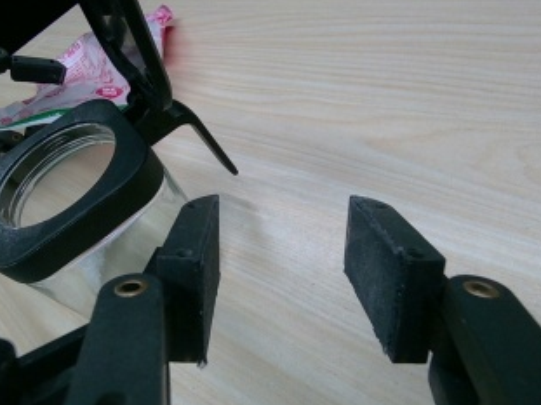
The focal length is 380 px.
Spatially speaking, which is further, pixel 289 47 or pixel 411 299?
pixel 289 47

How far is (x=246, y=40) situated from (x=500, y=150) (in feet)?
0.74

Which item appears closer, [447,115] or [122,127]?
[122,127]

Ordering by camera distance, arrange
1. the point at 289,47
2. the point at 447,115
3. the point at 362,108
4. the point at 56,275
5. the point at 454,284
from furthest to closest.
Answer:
the point at 289,47
the point at 362,108
the point at 447,115
the point at 56,275
the point at 454,284

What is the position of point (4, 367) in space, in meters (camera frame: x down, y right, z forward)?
(0.024, -0.038, 0.052)

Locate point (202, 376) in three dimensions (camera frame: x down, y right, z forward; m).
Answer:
(0.078, -0.031, 0.168)

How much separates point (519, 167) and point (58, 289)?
0.22 m

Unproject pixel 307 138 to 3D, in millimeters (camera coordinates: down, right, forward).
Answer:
(-41, 23, 240)

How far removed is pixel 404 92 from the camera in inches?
9.53

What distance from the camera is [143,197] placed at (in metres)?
0.14

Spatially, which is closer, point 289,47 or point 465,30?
point 465,30

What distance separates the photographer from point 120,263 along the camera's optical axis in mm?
154

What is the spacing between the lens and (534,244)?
16.6 centimetres

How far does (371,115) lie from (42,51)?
43.1cm

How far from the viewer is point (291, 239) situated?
199mm

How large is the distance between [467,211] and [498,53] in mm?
124

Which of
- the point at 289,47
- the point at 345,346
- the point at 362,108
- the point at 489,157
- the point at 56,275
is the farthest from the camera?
the point at 289,47

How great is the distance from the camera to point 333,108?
25.1cm

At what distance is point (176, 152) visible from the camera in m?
0.27

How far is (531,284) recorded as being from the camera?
0.16 m

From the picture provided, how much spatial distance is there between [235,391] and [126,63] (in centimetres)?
14.7

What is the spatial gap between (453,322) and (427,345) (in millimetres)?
14

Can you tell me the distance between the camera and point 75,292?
0.15 m
